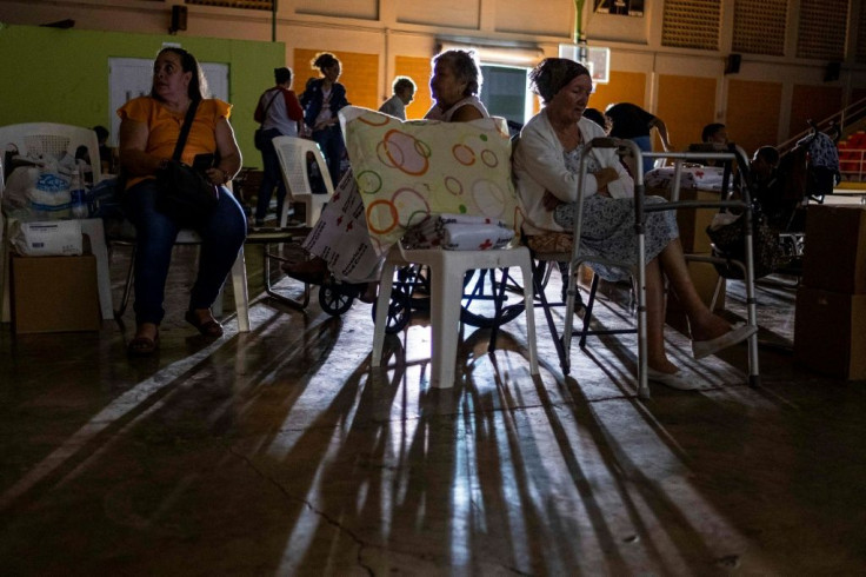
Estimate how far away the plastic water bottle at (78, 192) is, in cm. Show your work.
Edge pixels: (77, 166), (80, 218)
Real span ~ 23.8 cm
Apparent span = sqrt((80 - 77)**2 + (218 - 166)**2) = 52 px
Focal length ~ 960 px
Distance = focal length * real span / apparent span = 960 * 23.8 / 52 = 439.4 cm
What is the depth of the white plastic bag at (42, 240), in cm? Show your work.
Edge pixels: (11, 238), (83, 237)
Real span ~ 31.3 cm
Apparent span = sqrt((83 - 11)**2 + (238 - 237)**2) = 72 px
Distance = focal length * real span / apparent span = 960 * 31.3 / 72 = 417.3 cm
